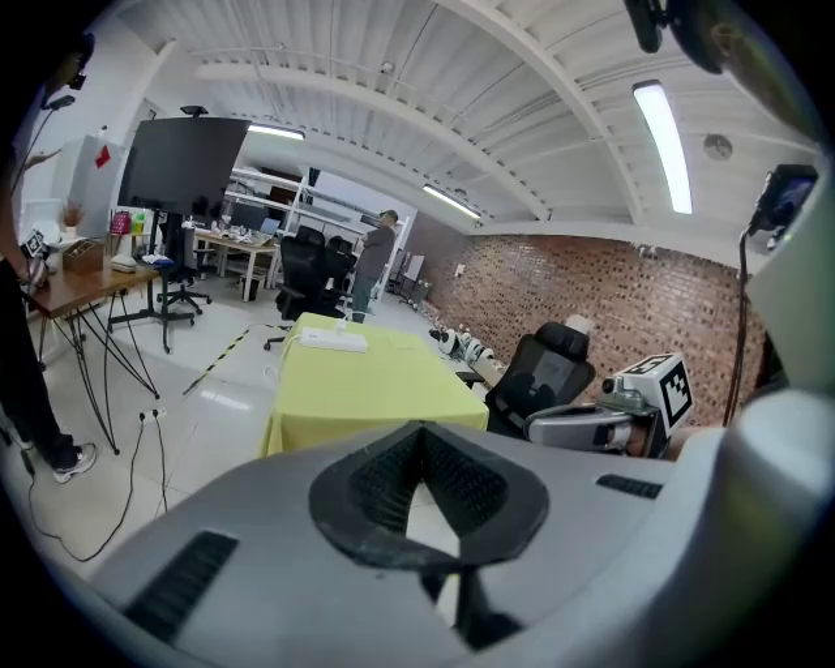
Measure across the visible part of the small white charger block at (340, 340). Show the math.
Physical span: about 21.3 cm
Edges: (302, 336), (365, 343)
Span in the image = sqrt((365 - 302)^2 + (343 - 336)^2) = 63 px
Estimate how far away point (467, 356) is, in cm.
319.2
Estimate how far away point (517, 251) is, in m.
3.129
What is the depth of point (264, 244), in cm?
218.9
